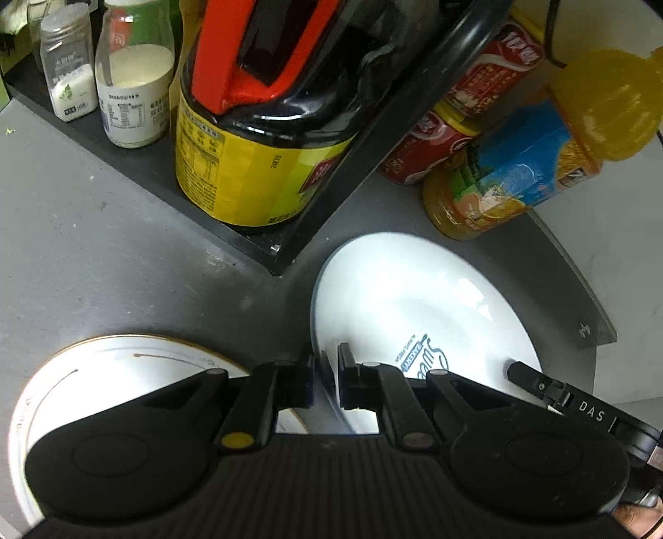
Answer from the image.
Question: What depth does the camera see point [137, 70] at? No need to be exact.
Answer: 13 cm

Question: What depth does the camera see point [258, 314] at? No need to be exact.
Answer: 20 cm

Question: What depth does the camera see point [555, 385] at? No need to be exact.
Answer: 15 cm

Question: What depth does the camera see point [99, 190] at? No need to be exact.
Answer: 17 cm

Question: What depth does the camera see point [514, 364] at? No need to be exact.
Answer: 20 cm

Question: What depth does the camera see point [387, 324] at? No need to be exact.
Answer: 21 cm

